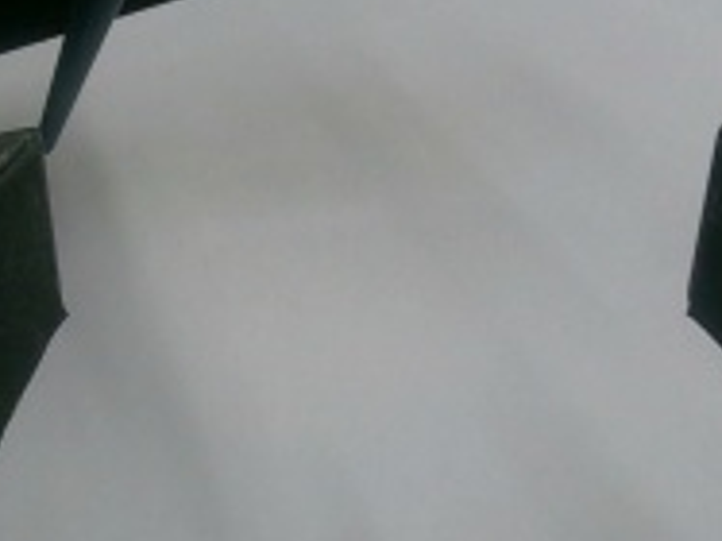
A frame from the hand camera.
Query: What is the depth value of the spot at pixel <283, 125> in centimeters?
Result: 40.2
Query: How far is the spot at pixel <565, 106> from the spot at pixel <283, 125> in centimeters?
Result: 13.2
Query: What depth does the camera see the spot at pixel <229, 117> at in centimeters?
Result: 41.3
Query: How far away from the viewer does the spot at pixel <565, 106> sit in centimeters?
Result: 37.9
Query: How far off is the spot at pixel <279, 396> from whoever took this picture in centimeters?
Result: 27.9
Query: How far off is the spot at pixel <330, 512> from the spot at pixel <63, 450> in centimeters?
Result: 9.3
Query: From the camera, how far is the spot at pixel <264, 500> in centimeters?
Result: 25.1
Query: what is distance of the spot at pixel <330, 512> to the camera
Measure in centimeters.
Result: 24.5
